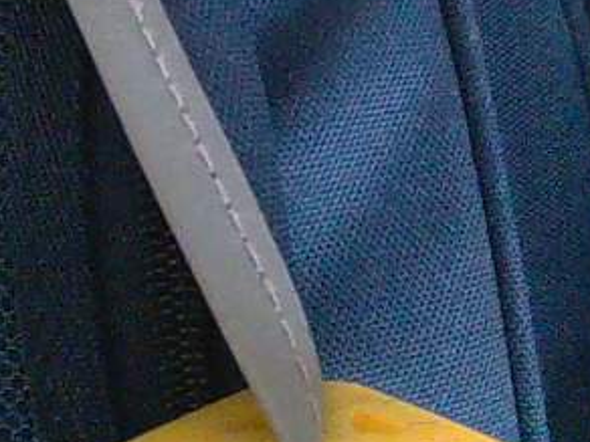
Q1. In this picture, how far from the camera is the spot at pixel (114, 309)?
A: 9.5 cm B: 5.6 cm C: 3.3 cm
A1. A

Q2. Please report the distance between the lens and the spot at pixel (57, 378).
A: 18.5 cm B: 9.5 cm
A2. B

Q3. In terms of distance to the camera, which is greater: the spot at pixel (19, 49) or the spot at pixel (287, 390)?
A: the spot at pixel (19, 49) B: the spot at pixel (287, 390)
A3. A

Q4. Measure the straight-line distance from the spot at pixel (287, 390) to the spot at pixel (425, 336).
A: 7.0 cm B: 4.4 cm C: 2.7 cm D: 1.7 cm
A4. B

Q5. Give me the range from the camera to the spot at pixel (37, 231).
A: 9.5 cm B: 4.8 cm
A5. A

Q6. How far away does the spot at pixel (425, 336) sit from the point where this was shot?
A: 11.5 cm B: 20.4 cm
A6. A

